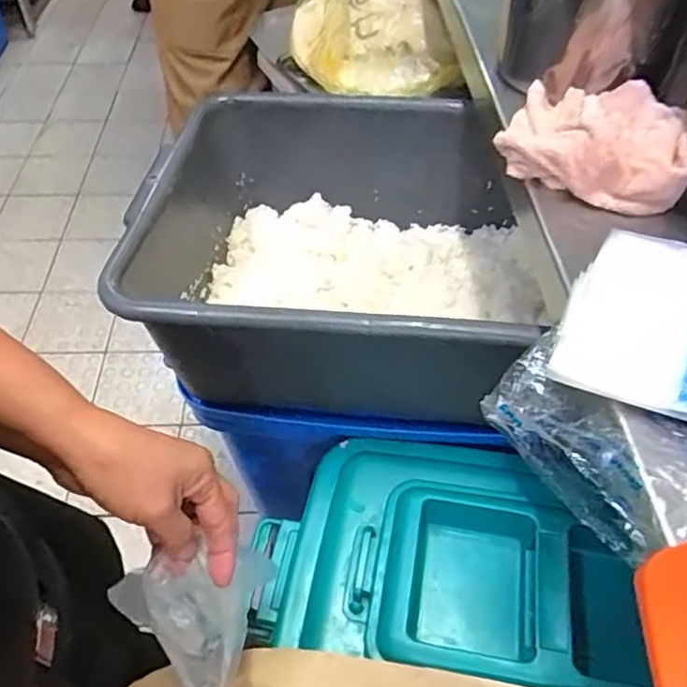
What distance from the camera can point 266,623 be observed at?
1.879 ft

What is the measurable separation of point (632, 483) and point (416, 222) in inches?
22.30

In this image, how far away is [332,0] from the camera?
93.4 centimetres

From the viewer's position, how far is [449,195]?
2.644 feet

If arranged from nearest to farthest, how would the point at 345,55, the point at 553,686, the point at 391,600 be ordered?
1. the point at 553,686
2. the point at 391,600
3. the point at 345,55

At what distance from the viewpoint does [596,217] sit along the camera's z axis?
1.589 ft

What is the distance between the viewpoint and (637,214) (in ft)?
1.57

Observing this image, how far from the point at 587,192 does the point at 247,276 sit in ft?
1.44

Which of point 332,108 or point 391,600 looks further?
point 332,108

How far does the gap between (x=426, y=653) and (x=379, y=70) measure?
76.0 cm

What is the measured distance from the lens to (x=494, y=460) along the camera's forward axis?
648 millimetres

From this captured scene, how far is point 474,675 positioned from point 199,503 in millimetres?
260

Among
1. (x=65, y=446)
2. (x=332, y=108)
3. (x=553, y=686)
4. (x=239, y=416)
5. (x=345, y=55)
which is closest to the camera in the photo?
(x=65, y=446)

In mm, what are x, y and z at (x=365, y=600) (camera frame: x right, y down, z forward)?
(19, 223, 541)

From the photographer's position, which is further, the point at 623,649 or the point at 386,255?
the point at 386,255

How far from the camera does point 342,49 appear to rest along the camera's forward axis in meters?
0.91

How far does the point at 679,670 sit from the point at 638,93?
430 mm

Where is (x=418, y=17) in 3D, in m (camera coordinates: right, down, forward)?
(0.117, -0.511, 0.974)

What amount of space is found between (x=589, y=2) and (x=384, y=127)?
274mm

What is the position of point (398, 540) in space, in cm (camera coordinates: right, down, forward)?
(4.9, 17.4, 55.1)

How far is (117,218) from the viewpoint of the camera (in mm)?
2098

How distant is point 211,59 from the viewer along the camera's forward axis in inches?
41.92

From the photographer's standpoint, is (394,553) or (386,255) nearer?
(394,553)
